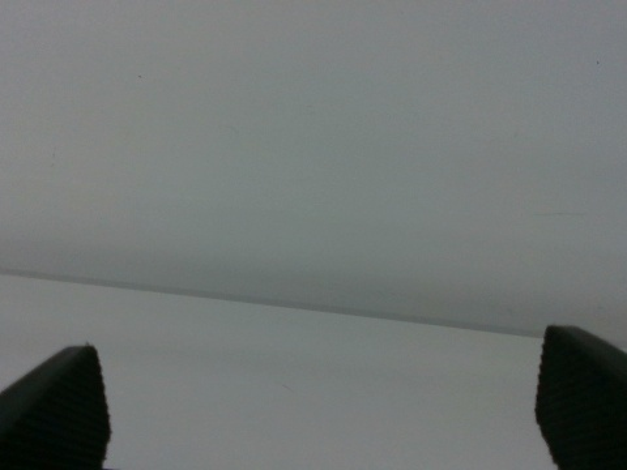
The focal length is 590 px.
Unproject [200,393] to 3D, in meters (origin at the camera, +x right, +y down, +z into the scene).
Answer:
(-0.087, 0.122, 0.452)

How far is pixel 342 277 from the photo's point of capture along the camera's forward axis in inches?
25.64

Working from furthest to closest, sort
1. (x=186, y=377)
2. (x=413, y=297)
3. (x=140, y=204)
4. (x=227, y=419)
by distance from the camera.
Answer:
1. (x=413, y=297)
2. (x=140, y=204)
3. (x=186, y=377)
4. (x=227, y=419)

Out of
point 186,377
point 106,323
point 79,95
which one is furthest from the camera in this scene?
point 79,95

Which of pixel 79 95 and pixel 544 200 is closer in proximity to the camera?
pixel 79 95

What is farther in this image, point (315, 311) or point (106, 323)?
point (315, 311)

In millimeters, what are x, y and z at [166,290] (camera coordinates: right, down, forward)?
(-163, 62, 650)

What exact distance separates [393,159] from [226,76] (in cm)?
18.6

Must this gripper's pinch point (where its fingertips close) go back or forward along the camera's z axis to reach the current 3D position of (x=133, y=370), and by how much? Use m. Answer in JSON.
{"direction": "forward", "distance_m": 0.348}

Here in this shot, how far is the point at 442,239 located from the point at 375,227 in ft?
0.241

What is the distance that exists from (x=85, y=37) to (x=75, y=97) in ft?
0.191

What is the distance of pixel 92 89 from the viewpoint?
57.0cm

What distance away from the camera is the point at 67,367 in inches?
4.15

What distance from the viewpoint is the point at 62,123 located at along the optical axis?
58.1cm

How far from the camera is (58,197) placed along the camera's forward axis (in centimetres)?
60.8

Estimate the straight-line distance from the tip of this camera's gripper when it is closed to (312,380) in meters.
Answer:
0.389

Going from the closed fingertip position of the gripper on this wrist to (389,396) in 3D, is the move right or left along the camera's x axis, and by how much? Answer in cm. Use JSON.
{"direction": "right", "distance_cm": 6.0}

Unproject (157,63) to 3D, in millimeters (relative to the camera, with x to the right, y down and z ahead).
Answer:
(-150, -165, 564)

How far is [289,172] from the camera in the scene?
607 millimetres

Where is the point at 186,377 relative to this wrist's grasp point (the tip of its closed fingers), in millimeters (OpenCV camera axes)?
(-105, 81, 349)

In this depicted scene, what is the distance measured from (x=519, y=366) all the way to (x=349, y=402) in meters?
0.202

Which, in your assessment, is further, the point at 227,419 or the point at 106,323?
the point at 106,323

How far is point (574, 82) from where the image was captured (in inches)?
23.01

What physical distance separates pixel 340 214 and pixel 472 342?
0.190 metres

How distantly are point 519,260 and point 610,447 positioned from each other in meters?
0.583

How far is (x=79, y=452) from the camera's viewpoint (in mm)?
107

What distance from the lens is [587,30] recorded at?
0.567 m
